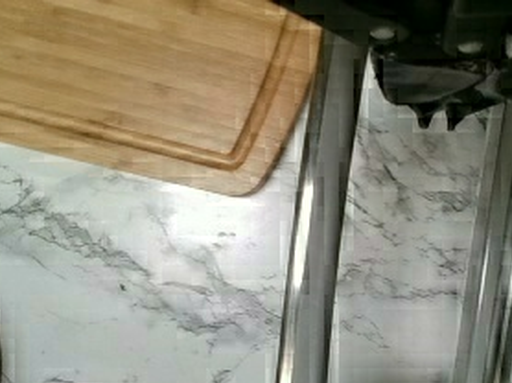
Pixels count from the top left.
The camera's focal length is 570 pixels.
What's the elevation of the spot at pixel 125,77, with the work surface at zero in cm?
~1.9cm
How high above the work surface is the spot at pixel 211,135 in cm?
~2.0cm
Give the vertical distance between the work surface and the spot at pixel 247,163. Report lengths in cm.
~2.0cm
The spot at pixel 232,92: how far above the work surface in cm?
~2.0cm
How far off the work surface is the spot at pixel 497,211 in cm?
~2.7cm
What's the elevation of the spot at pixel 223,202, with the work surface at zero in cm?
~0.0cm
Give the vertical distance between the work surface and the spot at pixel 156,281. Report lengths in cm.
~0.0cm
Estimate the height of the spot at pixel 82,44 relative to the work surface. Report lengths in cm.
~1.9cm
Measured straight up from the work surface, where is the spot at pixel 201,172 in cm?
~2.0cm
